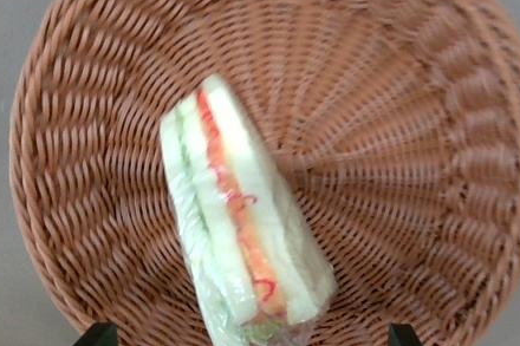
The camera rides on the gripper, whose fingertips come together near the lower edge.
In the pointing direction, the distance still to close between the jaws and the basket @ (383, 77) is 13 cm.
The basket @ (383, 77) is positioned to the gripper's right.
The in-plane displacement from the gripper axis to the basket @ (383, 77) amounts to 7 cm to the right and 10 cm up.
